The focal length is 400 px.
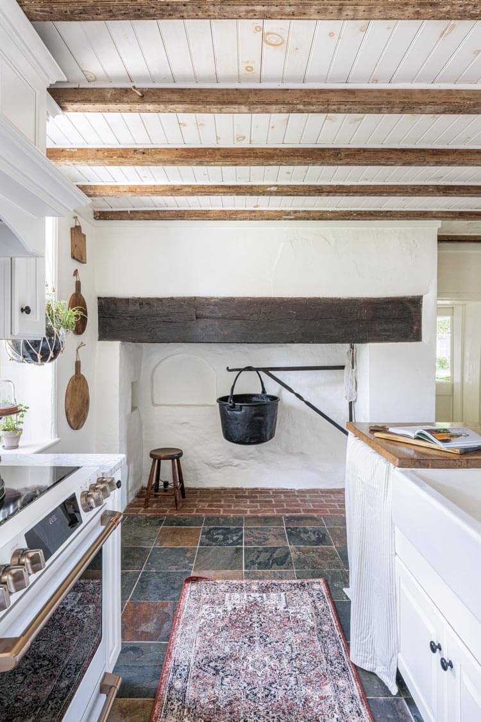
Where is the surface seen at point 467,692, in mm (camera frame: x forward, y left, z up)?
(1030, -590, -861)

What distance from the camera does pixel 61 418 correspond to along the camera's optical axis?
2584mm

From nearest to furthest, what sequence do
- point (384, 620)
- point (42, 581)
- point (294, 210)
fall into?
point (42, 581)
point (384, 620)
point (294, 210)

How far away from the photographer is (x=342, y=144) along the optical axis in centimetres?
209

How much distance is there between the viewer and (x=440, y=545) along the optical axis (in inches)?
44.6

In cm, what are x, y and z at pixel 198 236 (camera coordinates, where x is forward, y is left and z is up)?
(315, 33, 99)

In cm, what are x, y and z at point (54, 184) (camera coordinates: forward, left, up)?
(125, 58, 55)

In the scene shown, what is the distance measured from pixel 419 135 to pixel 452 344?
2768mm

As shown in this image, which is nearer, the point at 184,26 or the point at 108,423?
the point at 184,26

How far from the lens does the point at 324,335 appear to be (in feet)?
10.3

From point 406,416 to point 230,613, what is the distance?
6.60ft

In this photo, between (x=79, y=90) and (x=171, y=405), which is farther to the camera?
(x=171, y=405)

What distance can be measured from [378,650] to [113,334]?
262 cm

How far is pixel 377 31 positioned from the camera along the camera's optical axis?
4.41 ft

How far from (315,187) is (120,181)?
50.1 inches

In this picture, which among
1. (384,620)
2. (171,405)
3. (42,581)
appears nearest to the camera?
(42,581)

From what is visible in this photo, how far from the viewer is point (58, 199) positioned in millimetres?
1314

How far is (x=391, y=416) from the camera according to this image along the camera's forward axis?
324cm

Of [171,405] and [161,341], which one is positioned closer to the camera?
[161,341]

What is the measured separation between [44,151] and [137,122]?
0.56 meters

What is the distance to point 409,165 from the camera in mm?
2201

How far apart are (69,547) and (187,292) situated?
2265 millimetres

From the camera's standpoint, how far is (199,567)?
255cm
